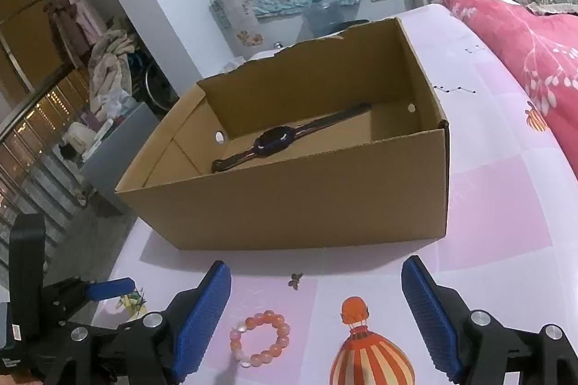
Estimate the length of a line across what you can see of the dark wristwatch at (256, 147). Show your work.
Real span ≈ 19.5 cm
Edge pixels: (211, 168), (337, 112)
Span in pixels = √((337 - 211)² + (168 - 112)²) = 138 px
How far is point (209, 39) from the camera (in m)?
1.680
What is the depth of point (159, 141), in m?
0.301
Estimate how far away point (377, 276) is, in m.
0.212
